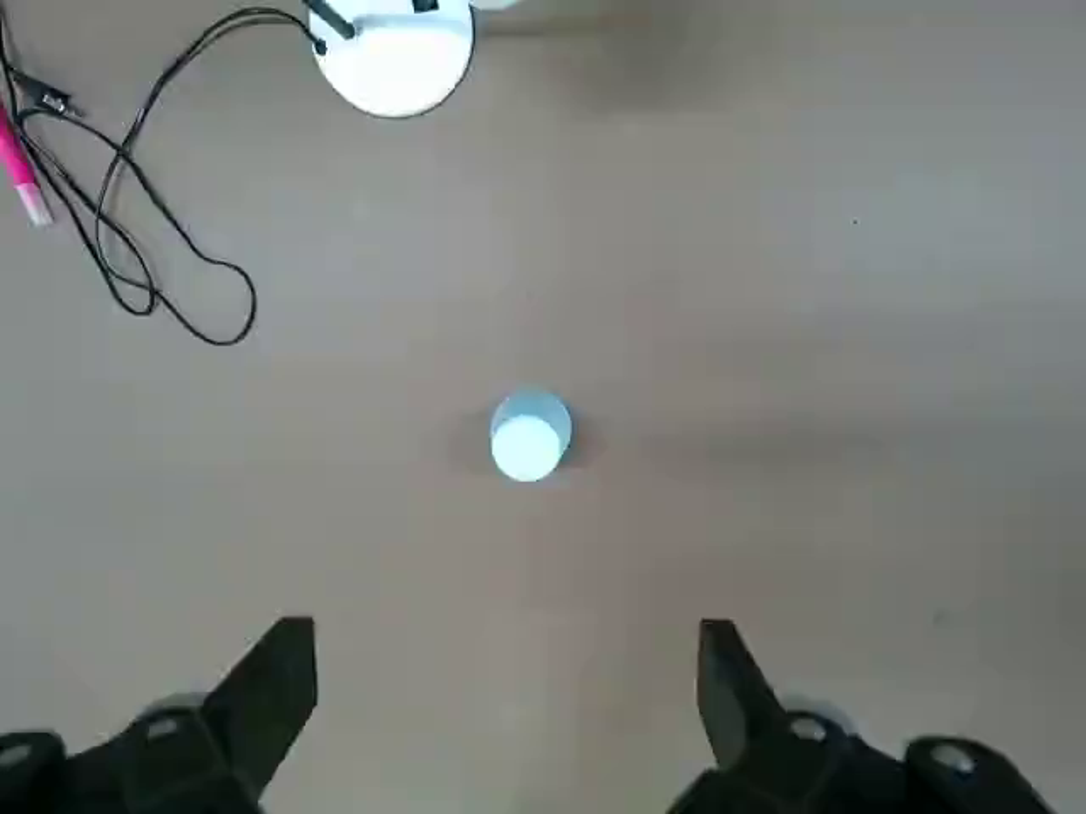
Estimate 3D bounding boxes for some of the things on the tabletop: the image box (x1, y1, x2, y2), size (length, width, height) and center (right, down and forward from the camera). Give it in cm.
- light blue cylinder: [490, 388, 574, 483]; [6.5, 6.5, 8.3]; [-0.8, 2.3, 58.5] cm

